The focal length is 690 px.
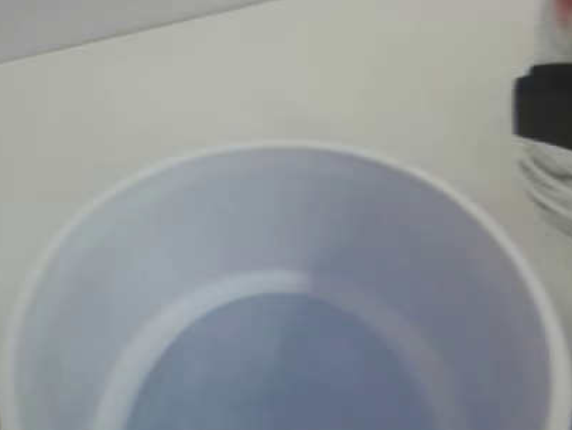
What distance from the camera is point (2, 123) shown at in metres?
0.364

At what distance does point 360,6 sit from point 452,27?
0.214ft

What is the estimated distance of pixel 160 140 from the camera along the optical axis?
0.362 m

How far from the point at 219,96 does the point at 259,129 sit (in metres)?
0.038

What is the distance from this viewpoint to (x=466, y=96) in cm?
41.3

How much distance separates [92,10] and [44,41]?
3.4cm

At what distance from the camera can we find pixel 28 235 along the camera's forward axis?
0.997 feet

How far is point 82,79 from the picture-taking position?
40.1 cm

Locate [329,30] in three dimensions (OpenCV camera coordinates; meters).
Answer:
(0.029, -0.123, 0.463)

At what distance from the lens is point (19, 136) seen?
0.356 metres

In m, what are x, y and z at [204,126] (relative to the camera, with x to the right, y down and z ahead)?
(-0.044, -0.048, 0.374)

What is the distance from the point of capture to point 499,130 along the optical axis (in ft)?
1.273

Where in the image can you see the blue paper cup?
(284,368)

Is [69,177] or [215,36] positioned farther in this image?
[215,36]

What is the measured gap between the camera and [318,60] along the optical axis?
434mm

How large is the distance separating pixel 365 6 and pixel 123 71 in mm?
184

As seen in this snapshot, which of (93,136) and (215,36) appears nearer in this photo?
(93,136)
